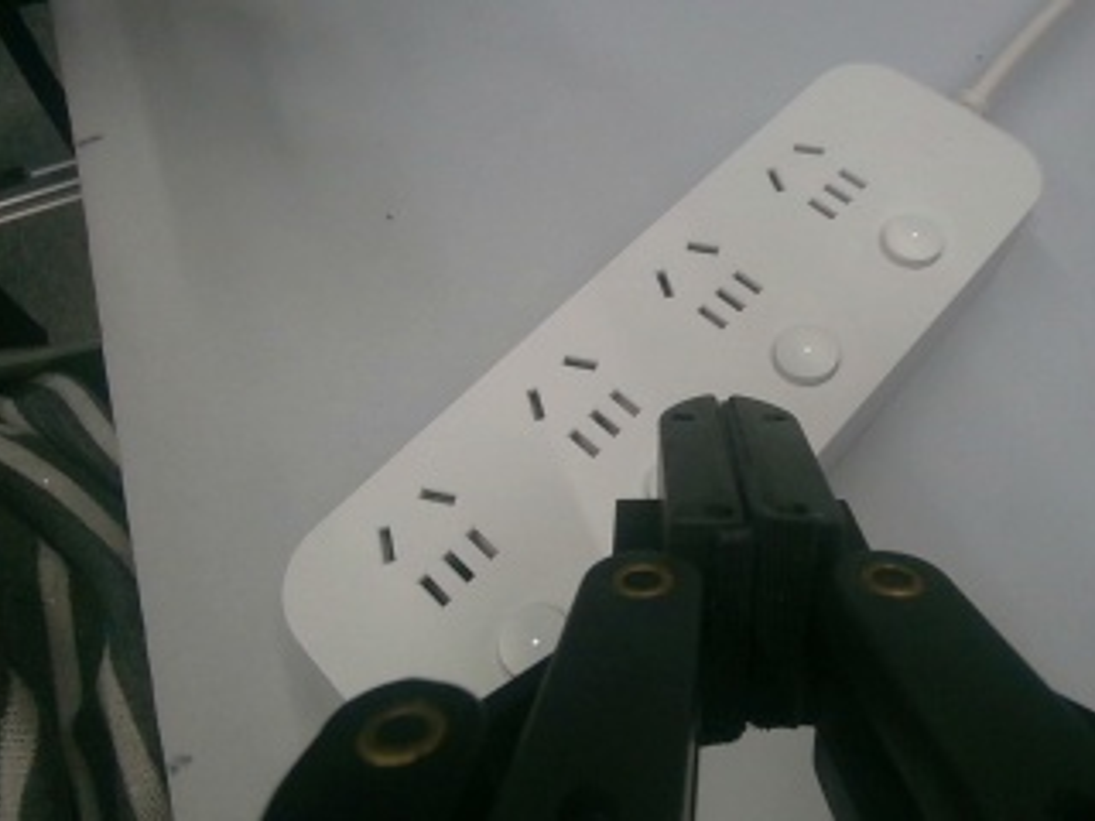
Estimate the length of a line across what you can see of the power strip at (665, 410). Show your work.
Real span ≈ 20.5 cm
Opposite edges: (347, 693), (989, 123)
Span in the image = √((989 - 347)² + (693 - 123)²) = 859 px
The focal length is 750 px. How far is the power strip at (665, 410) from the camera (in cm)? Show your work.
Depth = focal length · real span / span in the image = 750 · 20.5 / 859 = 17.9 cm
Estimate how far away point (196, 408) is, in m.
0.202
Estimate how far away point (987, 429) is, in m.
0.195
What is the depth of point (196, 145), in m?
0.242
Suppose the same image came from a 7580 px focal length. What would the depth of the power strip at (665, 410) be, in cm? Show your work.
Depth = focal length · real span / span in the image = 7580 · 20.5 / 859 = 180.9 cm
